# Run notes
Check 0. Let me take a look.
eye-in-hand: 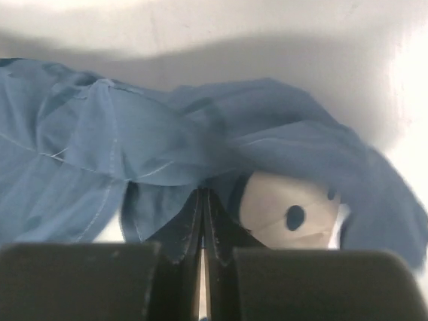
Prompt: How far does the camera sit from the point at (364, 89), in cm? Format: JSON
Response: {"answer_cm": 22.5}

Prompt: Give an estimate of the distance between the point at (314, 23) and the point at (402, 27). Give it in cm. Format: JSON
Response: {"answer_cm": 6.0}

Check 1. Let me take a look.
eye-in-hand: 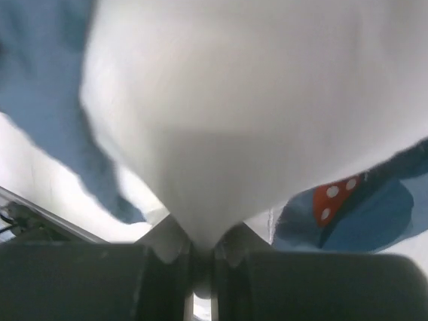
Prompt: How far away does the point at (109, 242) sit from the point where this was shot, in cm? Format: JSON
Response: {"answer_cm": 42.3}

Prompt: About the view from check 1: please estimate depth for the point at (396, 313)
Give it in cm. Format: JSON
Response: {"answer_cm": 3.0}

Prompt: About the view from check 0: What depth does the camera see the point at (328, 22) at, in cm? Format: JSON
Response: {"answer_cm": 22.1}

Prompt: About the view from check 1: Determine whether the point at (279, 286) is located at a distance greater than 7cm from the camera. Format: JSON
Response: {"answer": false}

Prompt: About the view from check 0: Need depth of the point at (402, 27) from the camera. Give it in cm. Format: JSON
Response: {"answer_cm": 20.5}

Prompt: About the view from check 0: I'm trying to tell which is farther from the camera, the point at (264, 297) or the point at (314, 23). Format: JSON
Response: {"answer": "point at (314, 23)"}

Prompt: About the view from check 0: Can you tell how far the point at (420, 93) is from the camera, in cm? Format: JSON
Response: {"answer_cm": 21.2}

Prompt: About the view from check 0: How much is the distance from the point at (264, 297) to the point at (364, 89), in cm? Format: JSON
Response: {"answer_cm": 23.5}

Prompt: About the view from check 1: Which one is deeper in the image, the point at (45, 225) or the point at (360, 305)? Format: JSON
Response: {"answer": "point at (45, 225)"}

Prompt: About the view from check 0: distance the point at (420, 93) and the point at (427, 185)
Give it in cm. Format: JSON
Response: {"answer_cm": 7.3}

